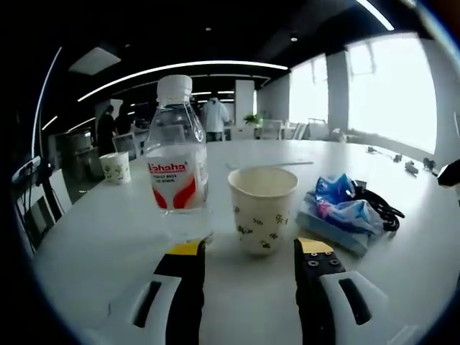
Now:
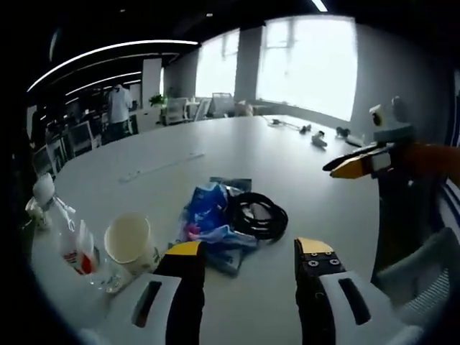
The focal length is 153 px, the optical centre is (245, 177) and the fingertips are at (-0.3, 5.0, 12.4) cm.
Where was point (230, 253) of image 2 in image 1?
[356, 236]
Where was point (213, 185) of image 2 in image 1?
[338, 177]
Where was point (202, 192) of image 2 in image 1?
[325, 183]
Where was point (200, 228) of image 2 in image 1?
[331, 205]
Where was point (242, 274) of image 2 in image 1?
[367, 258]
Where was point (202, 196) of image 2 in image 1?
[326, 185]
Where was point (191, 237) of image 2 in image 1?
[322, 212]
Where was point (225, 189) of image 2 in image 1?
[351, 180]
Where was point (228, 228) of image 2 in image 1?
[365, 204]
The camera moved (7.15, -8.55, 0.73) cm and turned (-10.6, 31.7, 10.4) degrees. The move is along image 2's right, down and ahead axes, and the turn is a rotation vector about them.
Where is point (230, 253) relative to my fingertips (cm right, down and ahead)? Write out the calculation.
Same point in image 1: (356, 236)
Lens distortion: large, but it mostly cancels out here
Corrected for the turn = (356, 236) rotated by (10.6, -31.7, -10.4) degrees = (259, 188)
Parallax in y = 188 - 253 = -65 px
Pixels from centre = 188 - 177 = 11 px
Depth = (focal length × move down - pixels from centre × move ahead) / parallax = (153 × (-8.55) - 11 × 0.73) / (-65) = (-1308.15 - 8.03) / (-65) = -1316.18 / (-65) = 20.2 cm
Right of the camera ≈ -2.3 cm
Down from the camera ≈ 11.0 cm
Offset = (right, down, depth) - fingertips = (-2.3, 11.0, 20.2) - (-0.3, 5.0, 12.4) = (-2.0, 6.0, 7.8) cm
Between the fingers? no
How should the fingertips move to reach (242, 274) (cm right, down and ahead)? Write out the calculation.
Same point in image 1: (367, 258)
Lens distortion: large, but it mostly cancels out here
Corrected for the turn = (367, 258) rotated by (10.6, -31.7, -10.4) degrees = (267, 201)
Parallax in y = 201 - 274 = -73 px
Pixels from centre = 201 - 177 = 24 px
Depth = (focal length × move down - pixels from centre × move ahead) / parallax = (153 × (-8.55) - 24 × 0.73) / (-73) = (-1308.15 - 17.52) / (-73) = -1325.67 / (-73) = 18.2 cm
Right of the camera ≈ -0.5 cm
Down from the camera ≈ 13.5 cm
Offset = (right, down, depth) - fingertips = (-0.5, 13.5, 18.2) - (-0.3, 5.0, 12.4) = (-0.2, 8.5, 5.8) cm
Between the fingers? no
